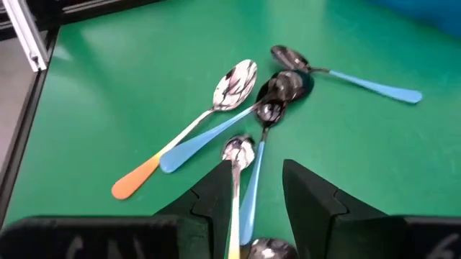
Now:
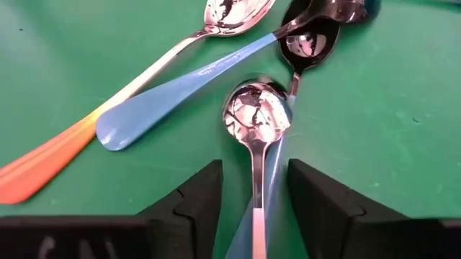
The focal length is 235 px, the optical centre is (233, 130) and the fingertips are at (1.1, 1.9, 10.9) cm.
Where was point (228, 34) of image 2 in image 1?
[226, 109]
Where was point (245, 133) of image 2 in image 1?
[232, 163]
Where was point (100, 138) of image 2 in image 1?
[161, 167]
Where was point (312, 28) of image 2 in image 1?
[271, 106]
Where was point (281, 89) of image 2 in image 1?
[252, 140]
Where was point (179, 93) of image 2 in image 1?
[201, 142]
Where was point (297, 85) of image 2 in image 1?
[267, 135]
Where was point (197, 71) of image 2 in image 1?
[209, 132]
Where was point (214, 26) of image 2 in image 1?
[218, 106]
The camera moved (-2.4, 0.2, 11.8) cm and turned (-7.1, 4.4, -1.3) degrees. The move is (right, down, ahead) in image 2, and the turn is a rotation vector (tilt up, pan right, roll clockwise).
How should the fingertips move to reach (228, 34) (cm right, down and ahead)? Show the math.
Same point in image 1: (226, 109)
Lens distortion: small
Without the rotation = (226, 109) rotated by (7.1, -4.4, 1.3) degrees = (208, 79)
Shift in y = 79 - 34 = 45 px
Pixels from centre = 79 - 130 = -51 px
Depth = (focal length × move down - pixels from centre × move ahead) / shift = (235 × 0.2 - (-51) × 11.8) / 45 = (47 - (-601.8)) / 45 = 648.8 / 45 = 14.4 cm
Right of the camera = (x - centre x) × depth / focal length = (228 - 233) × 14.4 / 235 = -0.3 cm
Down from the camera = (y - centre y) × depth / focal length = (34 - 130) × 14.4 / 235 = -5.9 cm
Offset = (right, down, depth) - fingertips = (-0.3, -5.9, 14.4) - (1.1, 1.9, 10.9) = (-1.4, -7.8, 3.5) cm
Would the fingertips close on that exact spot? no
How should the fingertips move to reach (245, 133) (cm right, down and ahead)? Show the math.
Same point in image 1: (232, 163)
Lens distortion: small
Without the rotation = (232, 163) rotated by (7.1, -4.4, 1.3) degrees = (214, 133)
Shift in x = 214 - 245 = -31 px
Pixels from centre = 214 - 233 = -19 px
Depth = (focal length × move right - pixels from centre × move ahead) / shift = (235 × (-2.4) - (-19) × 11.8) / (-31) = (-564 - (-224.2)) / (-31) = -339.8 / (-31) = 11.0 cm
Right of the camera = (x - centre x) × depth / focal length = (245 - 233) × 11.0 / 235 = 0.6 cm
Down from the camera = (y - centre y) × depth / focal length = (133 - 130) × 11.0 / 235 = 0.1 cm
Offset = (right, down, depth) - fingertips = (0.6, 0.1, 11.0) - (1.1, 1.9, 10.9) = (-0.5, -1.8, 0.1) cm
Would the fingertips close on that exact spot? maybe
